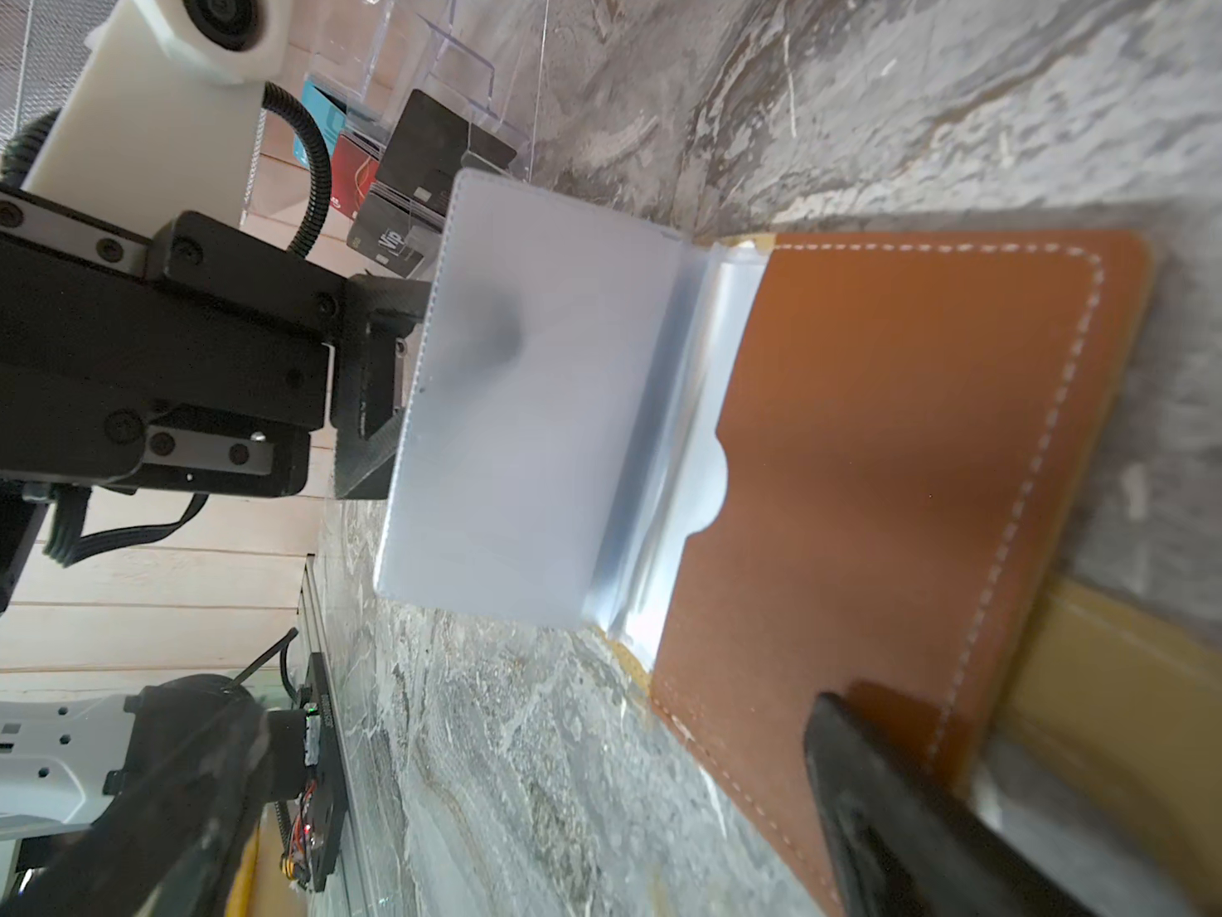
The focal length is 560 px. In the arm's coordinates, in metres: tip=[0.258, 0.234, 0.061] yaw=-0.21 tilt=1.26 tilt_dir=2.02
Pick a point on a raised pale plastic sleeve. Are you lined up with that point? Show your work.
Raised pale plastic sleeve: at (533, 404)
Where the gripper would land if lowered straight down: (725, 712)
Error right in the picture ≈ -0.016 m
Error up in the picture ≈ 0.063 m
Picture right, in the arm's axes = (cos(yaw), sin(yaw)) = (cos(-0.21), sin(-0.21)) = (0.978, -0.208)
Picture up, in the arm's axes = (-sin(yaw), cos(yaw)) = (0.208, 0.978)
Move = error right × picture right + error up × picture up = -0.016 × (0.978, -0.208) + 0.063 × (0.208, 0.978) = (-0.003, 0.065) m
New position = tip + move = (0.258, 0.234) + (-0.003, 0.065) = (0.255, 0.299) m
Length of the move = √((-0.003)² + 0.065²) = 0.065 m
Lined up (within 0.02 m)? 0.065 ≥ 0.02, so no
